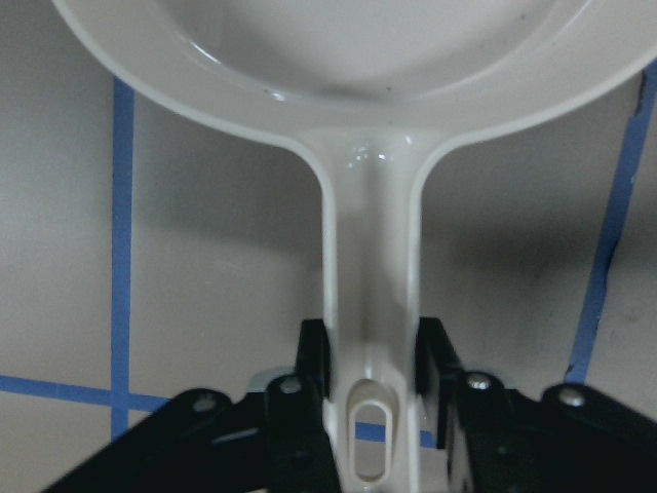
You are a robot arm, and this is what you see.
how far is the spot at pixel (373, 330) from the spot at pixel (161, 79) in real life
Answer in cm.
10.7 centimeters

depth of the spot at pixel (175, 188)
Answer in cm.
23.1 centimeters

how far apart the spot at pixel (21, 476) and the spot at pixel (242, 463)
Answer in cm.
23.9 centimeters

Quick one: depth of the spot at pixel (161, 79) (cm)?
15.4 centimeters

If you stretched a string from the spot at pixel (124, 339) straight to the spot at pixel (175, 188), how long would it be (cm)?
8.3 centimeters

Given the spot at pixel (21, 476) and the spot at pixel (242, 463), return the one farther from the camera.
The spot at pixel (21, 476)

